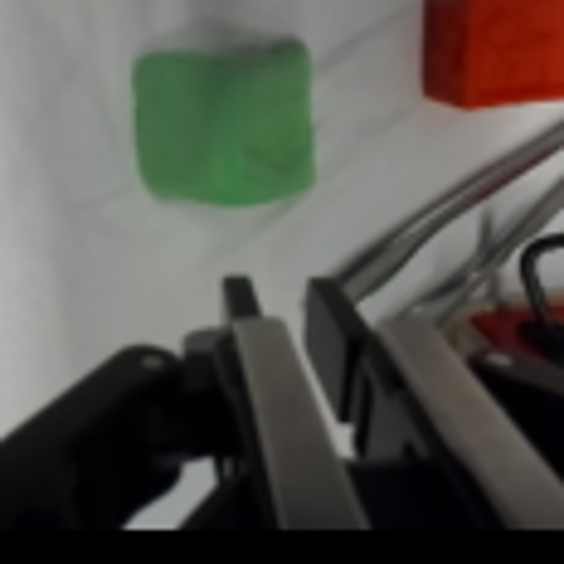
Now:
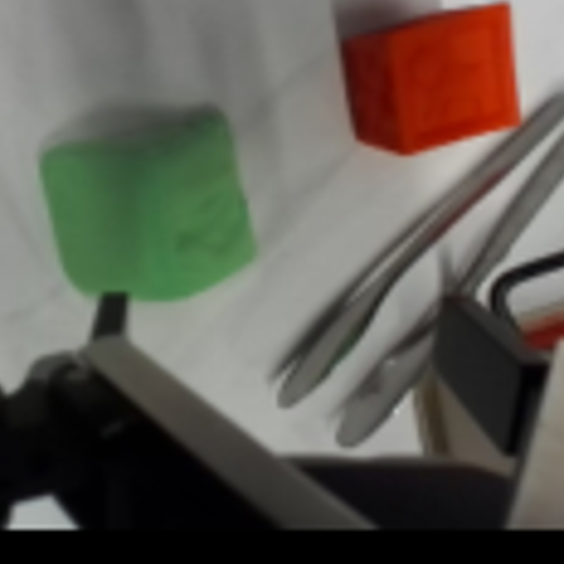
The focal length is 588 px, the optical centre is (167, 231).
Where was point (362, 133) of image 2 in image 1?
[429, 89]
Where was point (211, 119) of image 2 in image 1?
[295, 50]
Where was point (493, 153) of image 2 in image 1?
[552, 128]
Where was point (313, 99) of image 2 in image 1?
[390, 50]
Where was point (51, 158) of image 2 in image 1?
[144, 63]
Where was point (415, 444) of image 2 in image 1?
hidden
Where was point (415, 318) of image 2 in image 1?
[449, 272]
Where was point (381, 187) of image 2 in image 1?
[438, 143]
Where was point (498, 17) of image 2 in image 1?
out of view
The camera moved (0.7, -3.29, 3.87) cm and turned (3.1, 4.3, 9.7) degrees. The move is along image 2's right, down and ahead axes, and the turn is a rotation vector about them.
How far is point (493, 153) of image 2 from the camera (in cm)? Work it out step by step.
Same point in image 1: (552, 128)
Lens distortion: small
Corrected for the turn = (552, 128) rotated by (-3.1, -4.3, -9.7) degrees = (470, 108)
Parallax in y = 108 - 153 = -45 px
Pixels from centre = 108 - 231 = -123 px
Depth = (focal length * move down - pixels from centre * move ahead) / parallax = (588 * (-3.29) - (-123) * 3.87) / (-45) = (-1934.52 - (-476.01)) / (-45) = -1458.51 / (-45) = 32.4 cm
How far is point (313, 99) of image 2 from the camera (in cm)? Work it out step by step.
Same point in image 1: (390, 50)
Lens distortion: small
Corrected for the turn = (390, 50) rotated by (-3.1, -4.3, -9.7) degrees = (308, 58)
Parallax in y = 58 - 99 = -41 px
Pixels from centre = 58 - 231 = -173 px
Depth = (focal length * move down - pixels from centre * move ahead) / parallax = (588 * (-3.29) - (-173) * 3.87) / (-41) = (-1934.52 - (-669.51)) / (-41) = -1265.01 / (-41) = 30.9 cm
